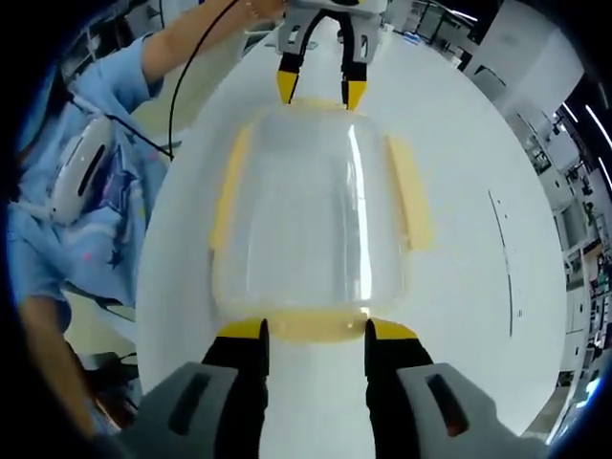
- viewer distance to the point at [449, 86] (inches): 20.2
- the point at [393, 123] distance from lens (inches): 12.2
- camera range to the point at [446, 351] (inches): 7.2
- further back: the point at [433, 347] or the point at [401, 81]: point at [401, 81]
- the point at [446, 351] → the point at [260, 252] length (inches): 9.9
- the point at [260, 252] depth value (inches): 7.2
